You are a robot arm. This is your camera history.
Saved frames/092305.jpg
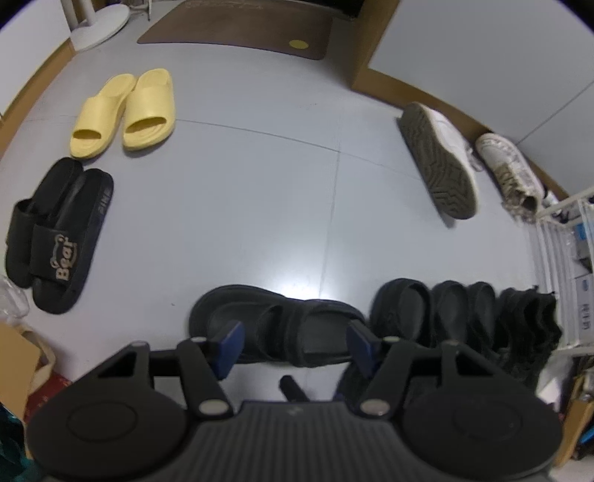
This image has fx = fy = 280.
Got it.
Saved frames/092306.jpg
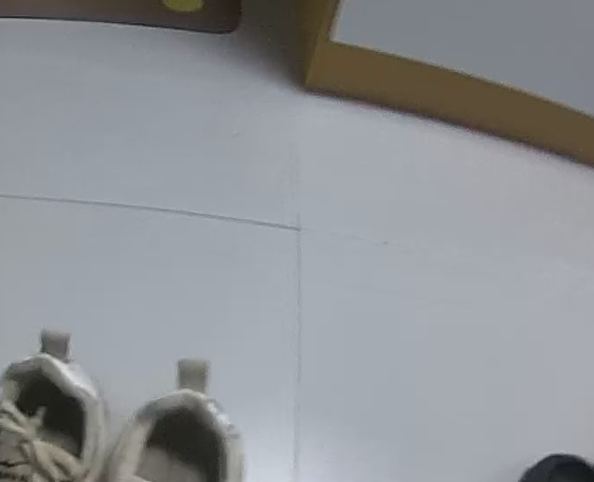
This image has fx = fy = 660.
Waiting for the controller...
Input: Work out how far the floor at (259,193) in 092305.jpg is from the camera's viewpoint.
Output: Roughly 17.6 inches
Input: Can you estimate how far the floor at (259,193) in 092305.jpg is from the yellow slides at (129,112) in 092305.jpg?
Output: Roughly 11.8 inches
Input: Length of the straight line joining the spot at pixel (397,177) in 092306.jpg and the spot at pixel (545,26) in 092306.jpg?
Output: Roughly 10.3 inches
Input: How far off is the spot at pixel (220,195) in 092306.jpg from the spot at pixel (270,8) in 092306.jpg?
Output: Roughly 14.9 inches
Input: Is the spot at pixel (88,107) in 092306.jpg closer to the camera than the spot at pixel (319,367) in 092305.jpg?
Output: Nope
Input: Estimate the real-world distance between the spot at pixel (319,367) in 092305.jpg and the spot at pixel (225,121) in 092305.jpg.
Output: Roughly 18.7 inches
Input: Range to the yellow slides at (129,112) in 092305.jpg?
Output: Roughly 15.0 inches
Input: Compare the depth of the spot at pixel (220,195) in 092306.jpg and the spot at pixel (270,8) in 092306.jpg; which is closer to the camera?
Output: The spot at pixel (220,195) in 092306.jpg
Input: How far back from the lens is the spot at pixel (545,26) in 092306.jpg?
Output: Roughly 27.6 inches
